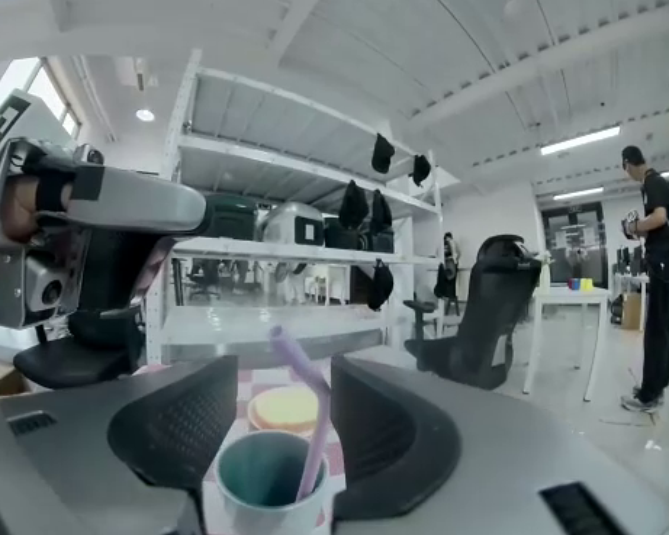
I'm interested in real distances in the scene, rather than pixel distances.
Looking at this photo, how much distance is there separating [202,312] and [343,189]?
1.128 metres

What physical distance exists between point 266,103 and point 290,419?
135.5cm

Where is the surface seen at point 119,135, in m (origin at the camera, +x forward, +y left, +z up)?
(3.952, 6.303, 3.939)

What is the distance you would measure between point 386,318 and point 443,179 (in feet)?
12.734

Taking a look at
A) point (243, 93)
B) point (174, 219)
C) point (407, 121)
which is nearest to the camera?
point (174, 219)

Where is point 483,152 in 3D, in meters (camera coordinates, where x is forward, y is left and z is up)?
(3.163, -2.582, 1.833)

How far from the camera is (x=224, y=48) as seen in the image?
1.150 metres

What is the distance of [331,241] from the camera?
133.1 centimetres

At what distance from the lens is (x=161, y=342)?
651 mm

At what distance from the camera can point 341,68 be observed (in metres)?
1.685

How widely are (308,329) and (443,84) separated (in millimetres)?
2759

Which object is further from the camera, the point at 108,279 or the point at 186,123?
the point at 186,123

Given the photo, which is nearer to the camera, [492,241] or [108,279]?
[108,279]

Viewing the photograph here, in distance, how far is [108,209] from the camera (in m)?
0.069

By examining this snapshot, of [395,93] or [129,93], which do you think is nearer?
[395,93]

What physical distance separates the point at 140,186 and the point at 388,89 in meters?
2.794

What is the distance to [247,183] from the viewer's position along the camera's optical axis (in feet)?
3.872

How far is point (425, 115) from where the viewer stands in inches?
91.67

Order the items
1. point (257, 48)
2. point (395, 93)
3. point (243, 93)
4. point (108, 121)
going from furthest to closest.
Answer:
point (108, 121) → point (395, 93) → point (257, 48) → point (243, 93)

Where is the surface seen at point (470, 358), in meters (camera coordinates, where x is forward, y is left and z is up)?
(0.991, -0.671, -0.446)

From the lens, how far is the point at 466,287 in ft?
15.283

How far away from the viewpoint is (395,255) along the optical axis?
140.2 centimetres

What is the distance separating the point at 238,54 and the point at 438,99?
7.274ft
